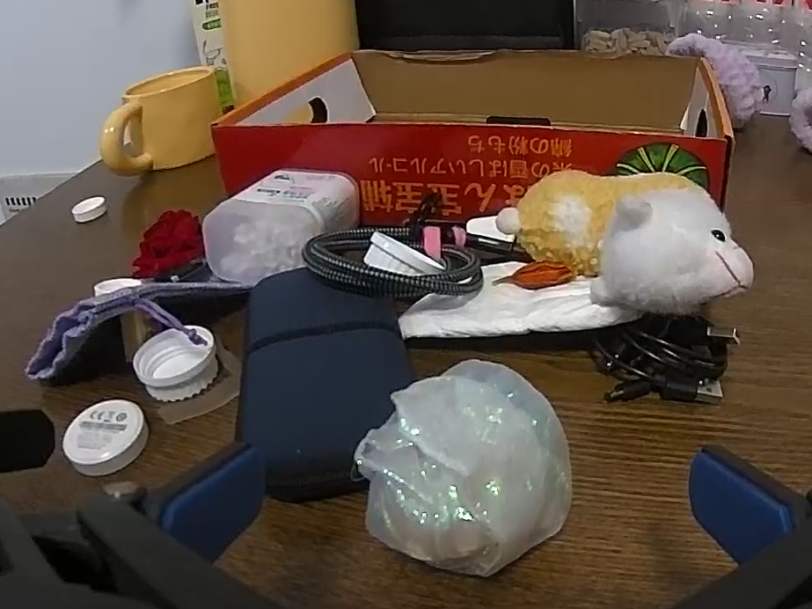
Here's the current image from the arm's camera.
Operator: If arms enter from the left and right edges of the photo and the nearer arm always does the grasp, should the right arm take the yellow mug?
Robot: no
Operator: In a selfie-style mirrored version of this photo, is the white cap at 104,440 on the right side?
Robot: yes
